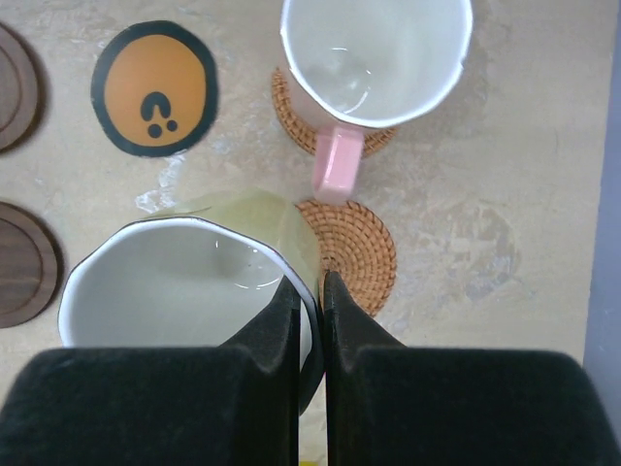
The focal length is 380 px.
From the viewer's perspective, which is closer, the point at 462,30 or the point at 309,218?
the point at 462,30

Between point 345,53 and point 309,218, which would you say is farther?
point 309,218

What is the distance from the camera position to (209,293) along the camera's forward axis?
0.172 m

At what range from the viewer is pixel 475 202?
30.2 cm

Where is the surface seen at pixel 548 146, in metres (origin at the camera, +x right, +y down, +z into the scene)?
(0.186, -0.074, 0.303)

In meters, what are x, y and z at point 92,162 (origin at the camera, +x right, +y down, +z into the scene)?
(-0.156, -0.052, 0.262)

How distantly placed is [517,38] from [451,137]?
3.53 inches

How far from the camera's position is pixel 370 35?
0.751 ft

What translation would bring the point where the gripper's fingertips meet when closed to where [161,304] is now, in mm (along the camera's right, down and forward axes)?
(-61, 11, 3)

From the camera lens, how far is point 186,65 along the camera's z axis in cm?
26.0

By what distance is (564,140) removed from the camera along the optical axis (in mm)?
304

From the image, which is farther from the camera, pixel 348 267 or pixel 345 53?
pixel 348 267

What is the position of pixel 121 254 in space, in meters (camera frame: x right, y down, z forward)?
(-0.064, 0.006, 0.125)

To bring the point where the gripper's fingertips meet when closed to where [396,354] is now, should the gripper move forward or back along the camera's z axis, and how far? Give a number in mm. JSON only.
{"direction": "back", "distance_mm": 115}

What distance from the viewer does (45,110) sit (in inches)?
9.93

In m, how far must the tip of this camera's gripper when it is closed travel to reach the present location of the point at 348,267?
0.145

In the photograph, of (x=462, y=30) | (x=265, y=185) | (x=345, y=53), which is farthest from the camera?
(x=265, y=185)

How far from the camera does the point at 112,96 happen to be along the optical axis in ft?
0.843

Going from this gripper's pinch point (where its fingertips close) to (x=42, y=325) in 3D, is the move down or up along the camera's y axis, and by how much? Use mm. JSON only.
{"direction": "down", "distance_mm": 48}

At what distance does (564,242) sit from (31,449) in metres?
0.370

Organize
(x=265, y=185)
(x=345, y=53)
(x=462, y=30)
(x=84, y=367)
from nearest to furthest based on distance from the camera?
1. (x=84, y=367)
2. (x=462, y=30)
3. (x=345, y=53)
4. (x=265, y=185)

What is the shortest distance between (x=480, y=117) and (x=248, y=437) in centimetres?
30.7

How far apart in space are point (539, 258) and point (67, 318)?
0.332 meters

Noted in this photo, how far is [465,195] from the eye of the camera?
30.0cm

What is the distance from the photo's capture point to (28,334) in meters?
0.274

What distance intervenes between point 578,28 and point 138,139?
0.341m

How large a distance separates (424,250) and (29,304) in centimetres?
29.3
